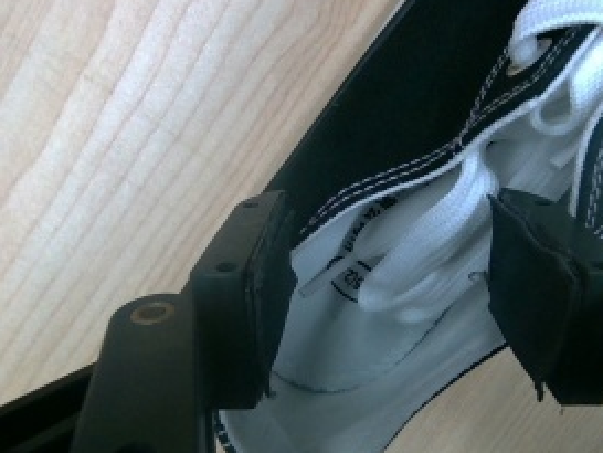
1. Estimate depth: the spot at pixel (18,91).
17.5 centimetres
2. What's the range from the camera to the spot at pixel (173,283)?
17.6 centimetres
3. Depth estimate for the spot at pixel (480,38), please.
13.2 centimetres
